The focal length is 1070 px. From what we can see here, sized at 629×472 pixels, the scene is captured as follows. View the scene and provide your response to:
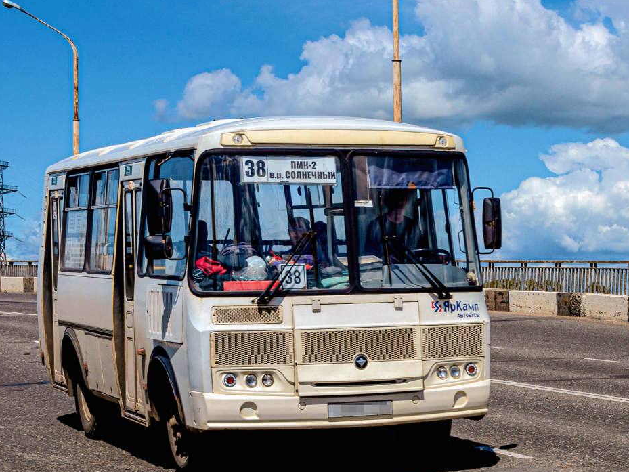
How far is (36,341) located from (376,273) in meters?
12.7

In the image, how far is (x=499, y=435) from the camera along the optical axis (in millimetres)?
8958

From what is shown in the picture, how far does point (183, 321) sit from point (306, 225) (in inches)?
41.4

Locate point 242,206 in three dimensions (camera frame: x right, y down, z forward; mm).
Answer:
(-485, -201, 7222)

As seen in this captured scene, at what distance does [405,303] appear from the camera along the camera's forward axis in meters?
7.22

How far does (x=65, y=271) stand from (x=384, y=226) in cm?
363

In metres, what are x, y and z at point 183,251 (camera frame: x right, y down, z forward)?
(-0.89, 0.11, 7.27)

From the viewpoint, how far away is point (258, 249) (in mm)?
7174

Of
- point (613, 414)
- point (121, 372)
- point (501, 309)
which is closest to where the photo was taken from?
point (121, 372)

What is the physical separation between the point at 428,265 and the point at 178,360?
1.84m

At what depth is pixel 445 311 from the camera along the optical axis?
735 cm

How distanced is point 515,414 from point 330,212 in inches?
152

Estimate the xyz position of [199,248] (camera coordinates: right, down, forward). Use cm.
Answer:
(-77, 8, 713)

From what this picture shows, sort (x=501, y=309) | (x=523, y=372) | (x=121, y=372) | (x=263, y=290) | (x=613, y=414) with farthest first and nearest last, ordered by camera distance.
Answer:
(x=501, y=309)
(x=523, y=372)
(x=613, y=414)
(x=121, y=372)
(x=263, y=290)

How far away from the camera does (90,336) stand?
901cm

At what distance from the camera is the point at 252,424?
687cm

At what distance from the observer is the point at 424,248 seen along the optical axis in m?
7.52

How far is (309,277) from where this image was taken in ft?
23.3

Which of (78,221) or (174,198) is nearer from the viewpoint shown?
(174,198)

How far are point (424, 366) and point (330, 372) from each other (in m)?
0.68

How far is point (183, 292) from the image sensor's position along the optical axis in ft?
23.1

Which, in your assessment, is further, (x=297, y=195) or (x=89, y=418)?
(x=89, y=418)

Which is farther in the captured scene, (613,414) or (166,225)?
(613,414)
